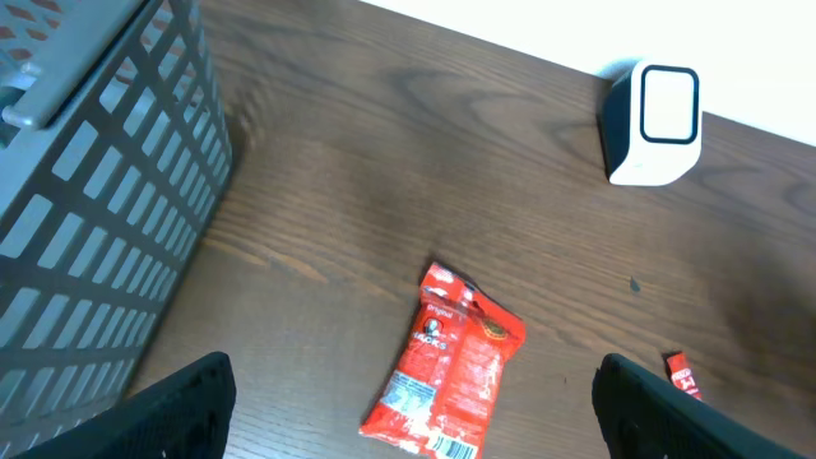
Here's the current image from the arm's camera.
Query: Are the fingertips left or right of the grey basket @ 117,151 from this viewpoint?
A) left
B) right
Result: B
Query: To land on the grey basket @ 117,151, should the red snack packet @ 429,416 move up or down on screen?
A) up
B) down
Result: A
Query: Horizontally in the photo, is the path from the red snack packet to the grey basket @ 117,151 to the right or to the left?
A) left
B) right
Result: A
